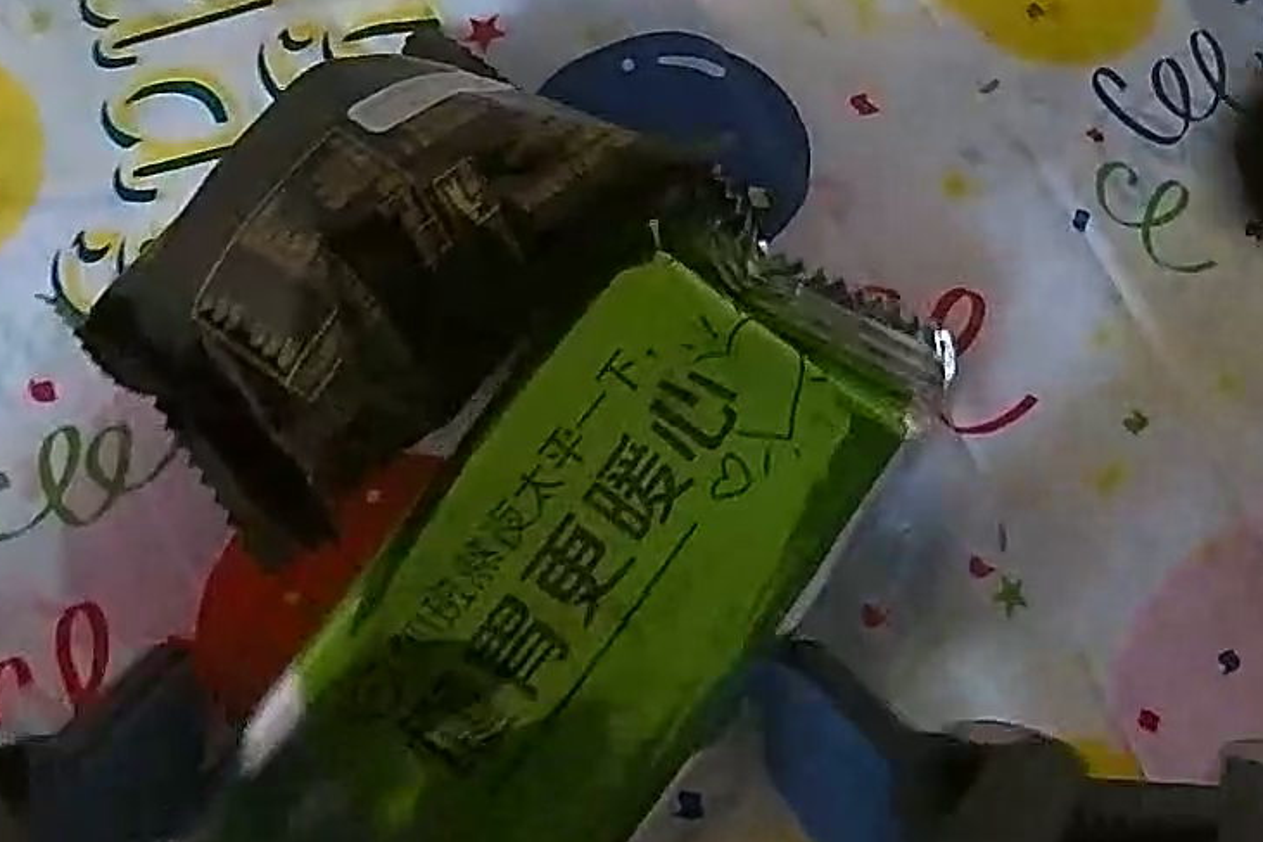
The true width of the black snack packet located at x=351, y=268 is 4.2 centimeters.
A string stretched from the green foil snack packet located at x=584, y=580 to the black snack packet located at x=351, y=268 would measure 4.4 centimeters.
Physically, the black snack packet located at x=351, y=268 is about 6.0 centimeters in length.
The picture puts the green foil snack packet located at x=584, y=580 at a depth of 14.5 centimeters.
